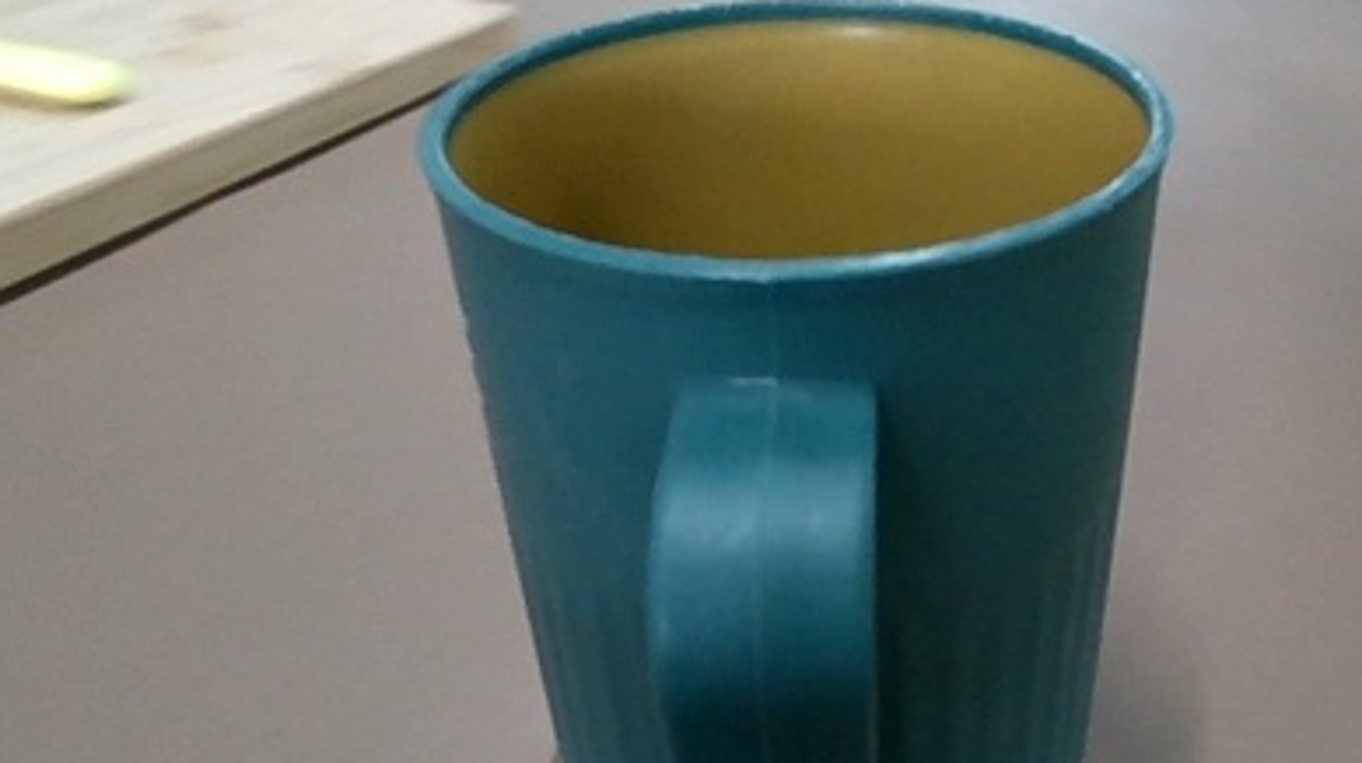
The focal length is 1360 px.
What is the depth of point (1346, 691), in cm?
22.2
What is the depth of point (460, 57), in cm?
44.1
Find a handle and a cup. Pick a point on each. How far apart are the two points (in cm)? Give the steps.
Handle: at (761, 516), depth ≈ 10.9 cm
Cup: at (856, 663), depth ≈ 10.8 cm
Offset across the image ≈ 1.4 cm
Depth offset = 10.9 - 10.8 = 0.1 cm
Distance = sqrt(offset across the image^2 + depth offset^2) = sqrt(1.4^2 + 0.1^2) = 1.4 cm
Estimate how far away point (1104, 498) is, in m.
0.156
